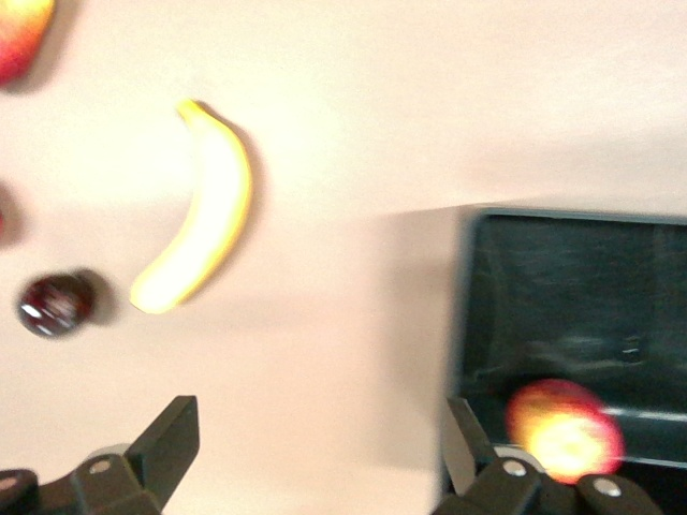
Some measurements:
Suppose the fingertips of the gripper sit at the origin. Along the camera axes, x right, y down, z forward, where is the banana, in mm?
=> (-93, -103, 170)
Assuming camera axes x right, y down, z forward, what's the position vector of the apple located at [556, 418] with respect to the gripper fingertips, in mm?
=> (166, 54, 142)
